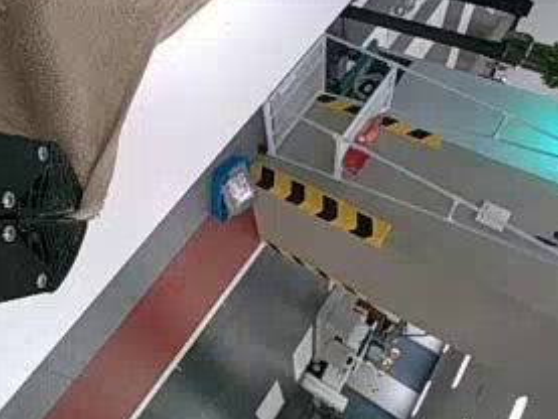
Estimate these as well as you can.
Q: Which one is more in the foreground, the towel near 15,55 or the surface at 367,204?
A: the towel near 15,55
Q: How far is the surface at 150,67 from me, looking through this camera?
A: 0.32 m
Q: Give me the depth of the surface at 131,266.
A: 1.84 m
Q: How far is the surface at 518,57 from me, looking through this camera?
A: 9.75 m
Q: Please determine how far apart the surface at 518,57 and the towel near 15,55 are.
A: 11.26 m
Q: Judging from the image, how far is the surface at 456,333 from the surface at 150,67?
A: 2.46 m
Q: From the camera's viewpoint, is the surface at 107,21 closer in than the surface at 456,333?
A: yes
